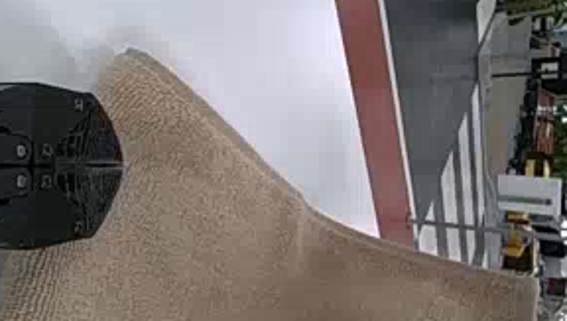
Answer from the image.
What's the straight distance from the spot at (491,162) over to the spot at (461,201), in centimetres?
231.8
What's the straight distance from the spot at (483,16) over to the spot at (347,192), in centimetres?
722.7
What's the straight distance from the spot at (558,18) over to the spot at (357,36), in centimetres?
691.9
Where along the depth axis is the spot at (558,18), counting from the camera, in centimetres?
762.0
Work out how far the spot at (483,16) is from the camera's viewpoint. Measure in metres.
6.655
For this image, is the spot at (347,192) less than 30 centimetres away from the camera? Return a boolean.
false
